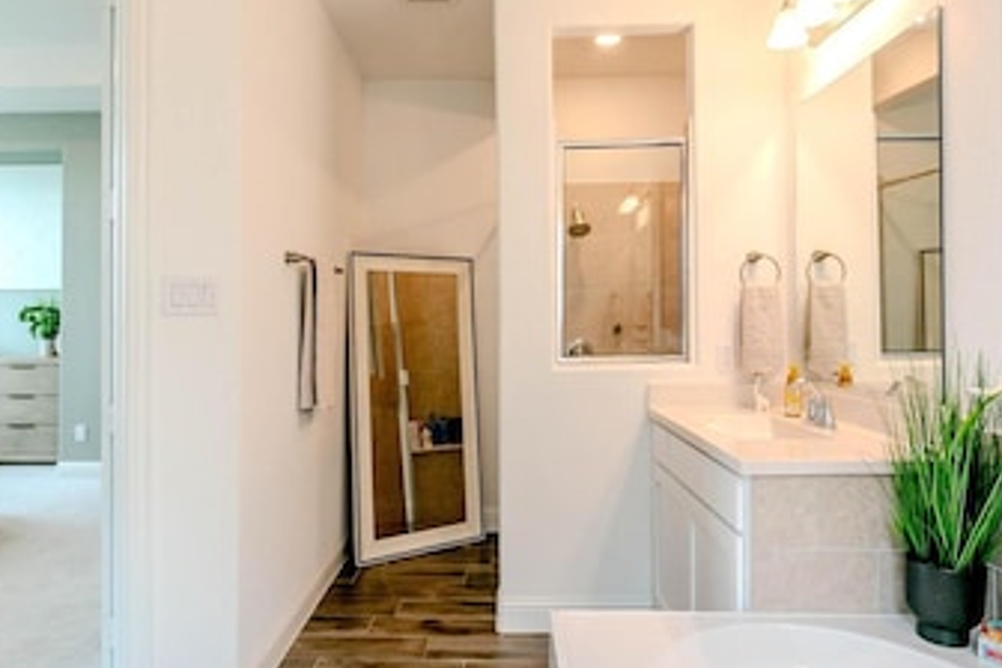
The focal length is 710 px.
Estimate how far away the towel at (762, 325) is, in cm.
257.6
